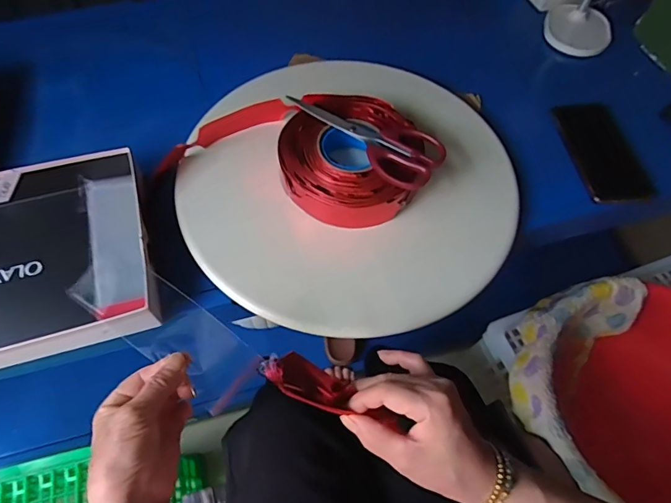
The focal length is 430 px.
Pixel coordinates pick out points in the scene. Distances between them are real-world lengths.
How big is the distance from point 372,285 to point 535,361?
10.26 inches

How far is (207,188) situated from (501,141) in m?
0.383

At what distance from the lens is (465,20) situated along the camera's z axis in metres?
0.949

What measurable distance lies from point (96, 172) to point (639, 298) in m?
0.761

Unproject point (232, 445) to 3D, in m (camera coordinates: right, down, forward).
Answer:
(-0.126, 0.237, 0.521)

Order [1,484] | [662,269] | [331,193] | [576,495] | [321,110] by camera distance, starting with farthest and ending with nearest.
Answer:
[662,269], [1,484], [321,110], [331,193], [576,495]

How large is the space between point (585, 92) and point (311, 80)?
0.447m

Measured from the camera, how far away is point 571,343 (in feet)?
2.236

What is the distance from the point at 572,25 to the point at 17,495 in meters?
1.116

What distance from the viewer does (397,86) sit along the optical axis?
2.005 feet

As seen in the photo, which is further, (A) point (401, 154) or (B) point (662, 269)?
(B) point (662, 269)

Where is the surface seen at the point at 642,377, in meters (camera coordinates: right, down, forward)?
(0.453, 0.187, 0.668)

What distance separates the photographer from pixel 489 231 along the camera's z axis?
0.506m

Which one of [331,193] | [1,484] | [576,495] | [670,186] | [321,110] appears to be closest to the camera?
[576,495]

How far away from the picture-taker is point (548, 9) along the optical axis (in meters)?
0.769

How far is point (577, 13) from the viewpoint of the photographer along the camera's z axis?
75.1cm

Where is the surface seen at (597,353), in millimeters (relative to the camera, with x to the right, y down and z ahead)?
(400, 157, 690)

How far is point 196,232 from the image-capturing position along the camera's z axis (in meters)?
0.484

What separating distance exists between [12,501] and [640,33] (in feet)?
3.916

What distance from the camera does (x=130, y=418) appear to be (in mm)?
291

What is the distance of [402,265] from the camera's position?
50.0 cm

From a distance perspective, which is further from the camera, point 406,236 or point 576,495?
point 406,236

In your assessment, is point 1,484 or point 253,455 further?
point 1,484
